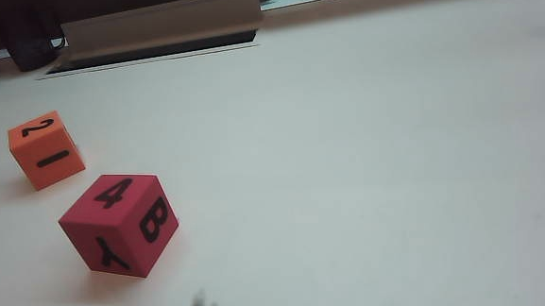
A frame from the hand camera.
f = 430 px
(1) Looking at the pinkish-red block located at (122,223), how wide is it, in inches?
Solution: 3.0 inches.
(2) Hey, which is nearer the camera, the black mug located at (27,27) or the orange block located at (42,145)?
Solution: The orange block.
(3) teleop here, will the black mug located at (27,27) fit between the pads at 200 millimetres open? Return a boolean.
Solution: True
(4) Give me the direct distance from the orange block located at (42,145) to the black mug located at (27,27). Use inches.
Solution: 17.8 inches.
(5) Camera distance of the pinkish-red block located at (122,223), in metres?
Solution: 0.274 metres.
